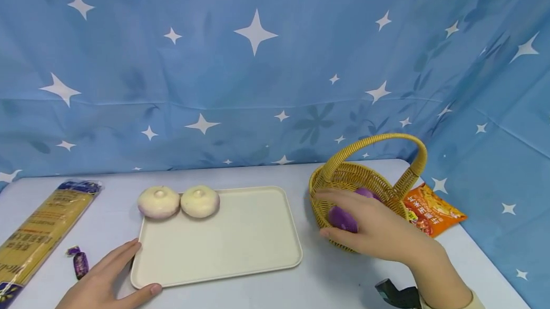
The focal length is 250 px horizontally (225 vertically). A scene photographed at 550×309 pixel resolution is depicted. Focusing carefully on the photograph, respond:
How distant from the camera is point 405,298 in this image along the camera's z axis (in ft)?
1.101

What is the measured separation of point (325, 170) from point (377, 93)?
25.0 cm

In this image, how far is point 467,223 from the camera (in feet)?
1.821

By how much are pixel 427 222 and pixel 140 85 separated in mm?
659

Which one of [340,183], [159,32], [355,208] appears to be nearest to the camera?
[355,208]

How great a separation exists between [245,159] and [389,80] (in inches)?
15.09

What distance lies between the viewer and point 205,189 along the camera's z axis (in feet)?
1.675

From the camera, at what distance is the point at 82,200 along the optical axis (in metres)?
0.519

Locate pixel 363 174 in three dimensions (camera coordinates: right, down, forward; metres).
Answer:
(0.223, 0.056, 0.615)

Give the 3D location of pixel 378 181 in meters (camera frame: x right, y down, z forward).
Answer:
(0.252, 0.072, 0.586)

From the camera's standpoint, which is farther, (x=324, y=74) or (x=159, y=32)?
(x=324, y=74)

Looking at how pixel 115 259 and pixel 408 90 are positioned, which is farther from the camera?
pixel 408 90

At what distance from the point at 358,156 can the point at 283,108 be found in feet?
1.103

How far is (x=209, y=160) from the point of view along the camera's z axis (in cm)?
61.6

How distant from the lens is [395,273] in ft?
1.534

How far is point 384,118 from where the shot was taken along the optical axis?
24.08 inches

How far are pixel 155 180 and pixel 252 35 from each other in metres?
0.435

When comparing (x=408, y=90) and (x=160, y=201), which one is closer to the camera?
(x=160, y=201)

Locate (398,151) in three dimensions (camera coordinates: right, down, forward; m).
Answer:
(0.365, -0.011, 0.720)

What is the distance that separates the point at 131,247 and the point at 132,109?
279mm

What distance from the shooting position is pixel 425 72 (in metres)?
0.533

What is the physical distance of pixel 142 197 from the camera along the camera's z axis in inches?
19.30

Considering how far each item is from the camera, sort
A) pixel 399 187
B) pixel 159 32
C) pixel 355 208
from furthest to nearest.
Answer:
pixel 399 187 → pixel 159 32 → pixel 355 208
